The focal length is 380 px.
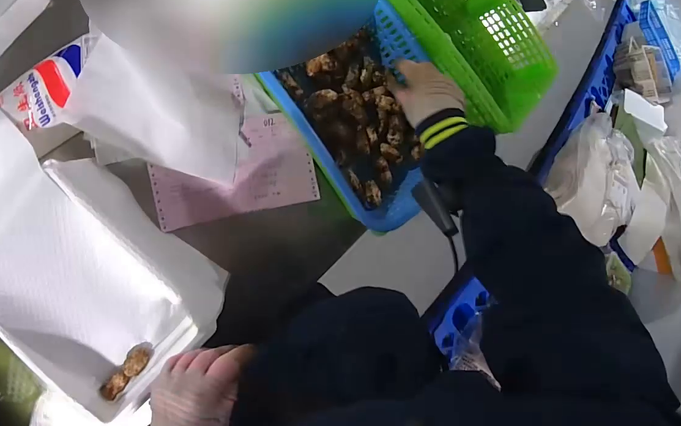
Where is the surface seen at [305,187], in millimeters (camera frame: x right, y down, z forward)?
(-52, -39, 564)

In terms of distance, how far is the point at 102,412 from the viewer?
1.208 ft

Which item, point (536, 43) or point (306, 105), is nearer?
point (306, 105)

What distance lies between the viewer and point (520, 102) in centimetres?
56.8

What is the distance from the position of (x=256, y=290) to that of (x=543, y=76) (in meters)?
0.613

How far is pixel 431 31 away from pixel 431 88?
0.129m

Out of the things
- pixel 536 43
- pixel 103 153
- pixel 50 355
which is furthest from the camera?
pixel 536 43

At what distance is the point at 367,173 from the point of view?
548 mm

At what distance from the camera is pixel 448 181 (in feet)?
1.411

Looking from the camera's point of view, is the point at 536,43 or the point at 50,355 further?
the point at 536,43

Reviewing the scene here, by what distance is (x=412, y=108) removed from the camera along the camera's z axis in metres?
0.451

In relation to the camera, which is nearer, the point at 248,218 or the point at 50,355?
the point at 50,355

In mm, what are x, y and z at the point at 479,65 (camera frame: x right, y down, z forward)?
(258, -265, 611)

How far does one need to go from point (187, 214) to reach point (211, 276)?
3.75 inches

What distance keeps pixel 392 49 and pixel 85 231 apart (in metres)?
0.496

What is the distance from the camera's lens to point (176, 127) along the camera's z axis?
1.534 feet

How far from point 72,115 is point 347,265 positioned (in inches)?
33.48

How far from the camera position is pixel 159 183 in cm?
47.1

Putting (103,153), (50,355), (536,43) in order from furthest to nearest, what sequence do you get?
1. (536,43)
2. (103,153)
3. (50,355)

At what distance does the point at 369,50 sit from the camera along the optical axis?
547 mm

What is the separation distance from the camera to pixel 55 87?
0.390 m

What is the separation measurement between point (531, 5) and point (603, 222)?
3.810 ft

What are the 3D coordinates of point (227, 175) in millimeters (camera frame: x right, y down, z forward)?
(-158, -54, 513)
